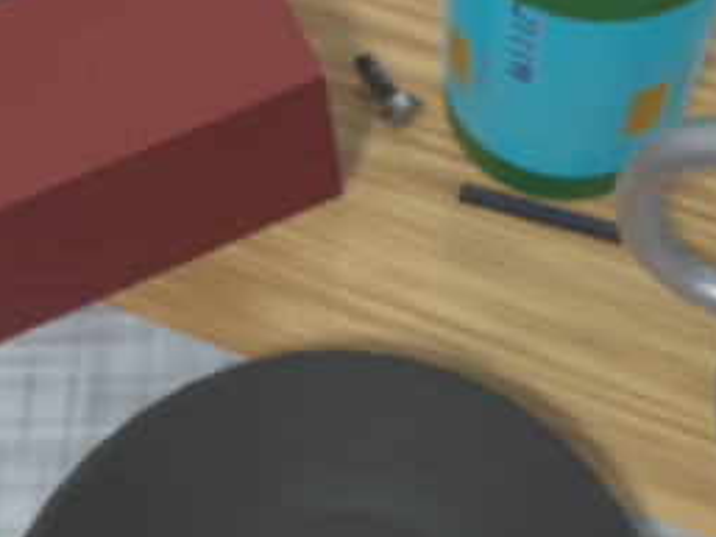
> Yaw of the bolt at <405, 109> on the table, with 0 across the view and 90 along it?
around 58 degrees
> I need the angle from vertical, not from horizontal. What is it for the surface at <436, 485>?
around 58 degrees
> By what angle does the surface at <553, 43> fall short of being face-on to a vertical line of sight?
around 90 degrees
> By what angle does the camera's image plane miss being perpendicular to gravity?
around 22 degrees
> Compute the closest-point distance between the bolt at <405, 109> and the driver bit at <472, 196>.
around 2.3 centimeters
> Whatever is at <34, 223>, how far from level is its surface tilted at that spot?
around 90 degrees
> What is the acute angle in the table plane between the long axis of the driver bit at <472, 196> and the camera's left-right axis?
around 18 degrees
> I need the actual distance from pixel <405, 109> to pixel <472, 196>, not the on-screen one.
around 2.9 centimeters
